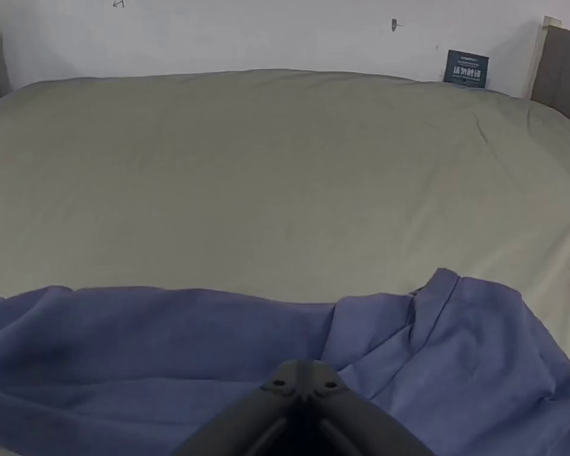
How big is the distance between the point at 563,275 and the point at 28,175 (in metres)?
0.819

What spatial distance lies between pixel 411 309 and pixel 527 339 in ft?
0.289

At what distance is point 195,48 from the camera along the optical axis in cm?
105.7

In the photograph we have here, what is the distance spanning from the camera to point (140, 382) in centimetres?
20.9

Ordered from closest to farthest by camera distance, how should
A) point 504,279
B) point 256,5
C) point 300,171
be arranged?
1. point 504,279
2. point 300,171
3. point 256,5

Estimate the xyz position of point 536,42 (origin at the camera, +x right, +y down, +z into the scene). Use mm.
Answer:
(942, -702, 916)

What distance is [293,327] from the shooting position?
0.242 m

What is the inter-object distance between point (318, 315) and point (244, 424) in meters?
0.178

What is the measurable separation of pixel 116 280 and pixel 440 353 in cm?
30.0

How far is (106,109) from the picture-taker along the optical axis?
0.726 m

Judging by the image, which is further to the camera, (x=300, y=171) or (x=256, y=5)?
(x=256, y=5)

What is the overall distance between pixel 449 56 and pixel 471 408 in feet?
4.025

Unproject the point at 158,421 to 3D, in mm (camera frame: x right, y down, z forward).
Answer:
(-84, 127, 192)

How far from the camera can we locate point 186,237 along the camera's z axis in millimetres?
374

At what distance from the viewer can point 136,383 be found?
20.8 cm

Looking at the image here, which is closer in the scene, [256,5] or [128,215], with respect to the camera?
[128,215]

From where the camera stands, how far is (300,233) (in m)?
0.382

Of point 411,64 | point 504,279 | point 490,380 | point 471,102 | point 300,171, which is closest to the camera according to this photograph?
point 490,380

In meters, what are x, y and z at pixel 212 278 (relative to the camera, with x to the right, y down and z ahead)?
(-0.071, 0.050, 0.328)

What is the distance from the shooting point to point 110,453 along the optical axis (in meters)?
0.177

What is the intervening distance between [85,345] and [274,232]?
0.750ft

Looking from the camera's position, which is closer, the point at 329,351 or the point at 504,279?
the point at 329,351

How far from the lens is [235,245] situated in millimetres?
365
